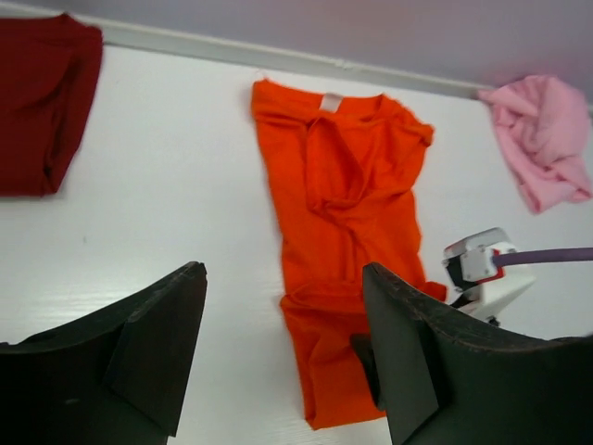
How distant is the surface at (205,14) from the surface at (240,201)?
approximately 23.8 cm
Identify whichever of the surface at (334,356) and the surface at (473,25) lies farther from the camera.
the surface at (473,25)
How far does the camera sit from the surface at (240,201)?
approximately 43.5 cm
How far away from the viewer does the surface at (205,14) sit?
approximately 44.5 cm
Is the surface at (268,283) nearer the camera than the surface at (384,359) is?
no
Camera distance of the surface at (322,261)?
approximately 43.0 cm
